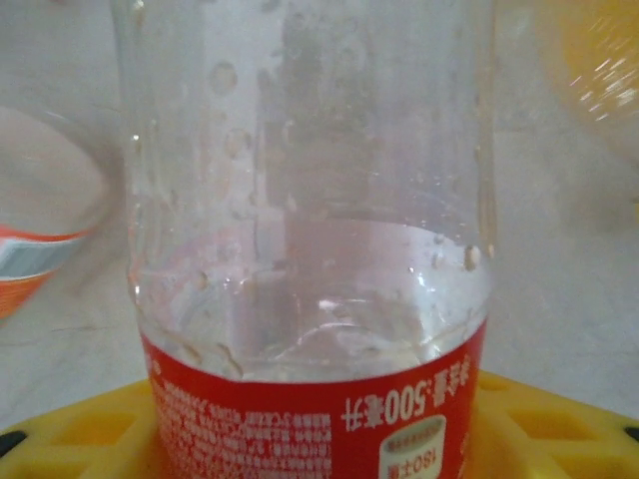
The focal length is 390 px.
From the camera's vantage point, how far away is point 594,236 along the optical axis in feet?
0.421

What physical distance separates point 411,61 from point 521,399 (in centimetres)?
11.2

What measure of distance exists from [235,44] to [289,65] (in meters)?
0.024

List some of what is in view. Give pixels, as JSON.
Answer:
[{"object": "red-labelled bottle", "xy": [319, 200]}]

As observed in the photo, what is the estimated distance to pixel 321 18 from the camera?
14.1 centimetres

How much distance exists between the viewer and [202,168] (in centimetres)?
16.3

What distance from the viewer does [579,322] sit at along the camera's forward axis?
133 millimetres

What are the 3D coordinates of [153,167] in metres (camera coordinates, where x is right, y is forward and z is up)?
(-0.068, 0.163, 0.031)

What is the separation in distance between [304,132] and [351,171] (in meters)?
0.024

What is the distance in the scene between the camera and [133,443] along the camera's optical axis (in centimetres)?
6.1

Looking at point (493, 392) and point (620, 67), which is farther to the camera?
point (620, 67)

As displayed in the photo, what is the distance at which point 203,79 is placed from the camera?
0.157 metres

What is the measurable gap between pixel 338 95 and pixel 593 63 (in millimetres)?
80

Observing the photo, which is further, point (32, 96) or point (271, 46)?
point (32, 96)

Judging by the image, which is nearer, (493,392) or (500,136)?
(493,392)

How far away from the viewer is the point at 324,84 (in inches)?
5.72

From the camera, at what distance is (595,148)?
12.4 centimetres

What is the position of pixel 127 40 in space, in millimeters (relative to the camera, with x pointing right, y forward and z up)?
(-76, 157, 81)
